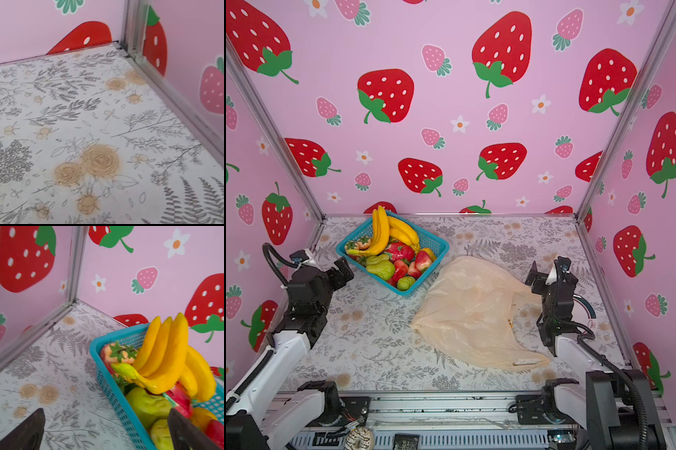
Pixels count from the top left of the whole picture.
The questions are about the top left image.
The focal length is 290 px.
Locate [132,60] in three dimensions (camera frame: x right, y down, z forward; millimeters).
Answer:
(31, -85, 535)

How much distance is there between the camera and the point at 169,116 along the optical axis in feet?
1.355

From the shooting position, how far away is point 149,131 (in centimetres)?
38.9

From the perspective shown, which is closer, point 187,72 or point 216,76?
point 216,76

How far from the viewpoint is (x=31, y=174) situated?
32.0cm

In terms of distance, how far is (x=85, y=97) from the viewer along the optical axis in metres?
0.424

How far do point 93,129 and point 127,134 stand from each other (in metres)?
0.042

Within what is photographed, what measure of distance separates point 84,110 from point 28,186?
0.134 m

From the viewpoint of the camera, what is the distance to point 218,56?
421mm

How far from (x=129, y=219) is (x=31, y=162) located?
0.116 m

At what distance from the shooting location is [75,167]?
0.334 metres

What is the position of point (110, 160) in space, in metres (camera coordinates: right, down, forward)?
(-0.005, 0.051, 0.349)

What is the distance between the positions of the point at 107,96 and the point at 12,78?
151 millimetres

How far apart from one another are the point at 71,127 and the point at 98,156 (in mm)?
54

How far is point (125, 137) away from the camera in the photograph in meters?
0.378

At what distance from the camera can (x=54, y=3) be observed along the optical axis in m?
0.486

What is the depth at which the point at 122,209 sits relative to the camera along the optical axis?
0.306 metres

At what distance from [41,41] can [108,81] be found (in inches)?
5.97

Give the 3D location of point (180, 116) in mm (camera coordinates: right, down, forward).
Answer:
(80, 3, 416)
